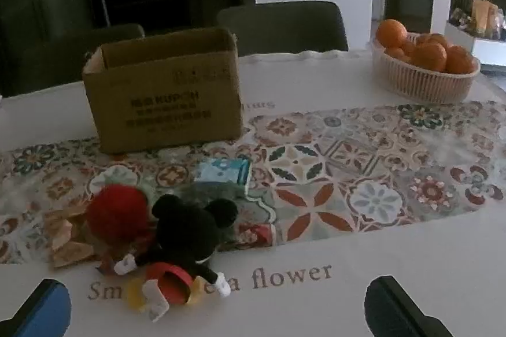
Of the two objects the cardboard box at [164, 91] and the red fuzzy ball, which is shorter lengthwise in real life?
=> The red fuzzy ball
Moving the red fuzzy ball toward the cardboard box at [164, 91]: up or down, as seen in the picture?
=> Up
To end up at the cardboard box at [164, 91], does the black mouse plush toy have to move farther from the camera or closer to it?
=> Farther
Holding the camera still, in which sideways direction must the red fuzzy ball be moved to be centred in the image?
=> Right
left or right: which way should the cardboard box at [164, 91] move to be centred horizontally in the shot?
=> Right
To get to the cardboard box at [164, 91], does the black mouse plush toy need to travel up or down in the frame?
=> Up
